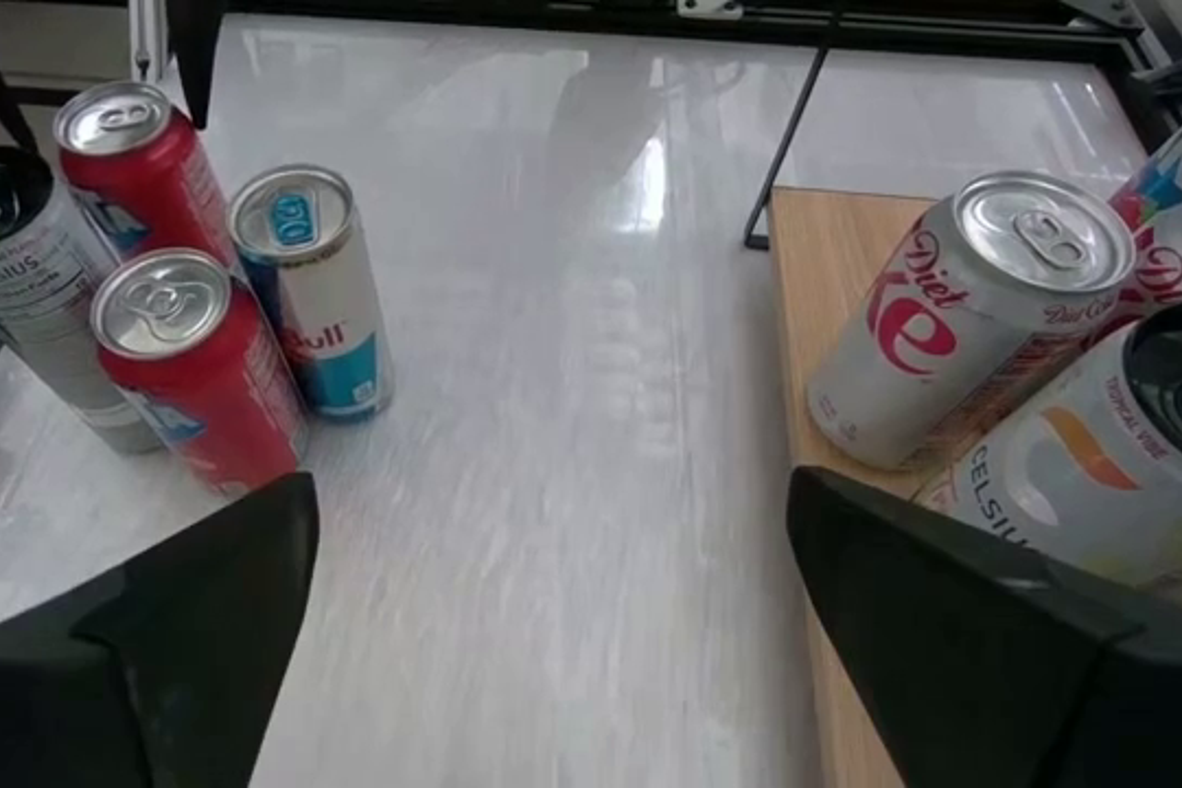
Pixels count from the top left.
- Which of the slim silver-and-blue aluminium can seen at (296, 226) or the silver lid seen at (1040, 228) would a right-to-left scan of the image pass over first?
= the silver lid
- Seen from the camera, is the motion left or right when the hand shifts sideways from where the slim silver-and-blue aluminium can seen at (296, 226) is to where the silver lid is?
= right
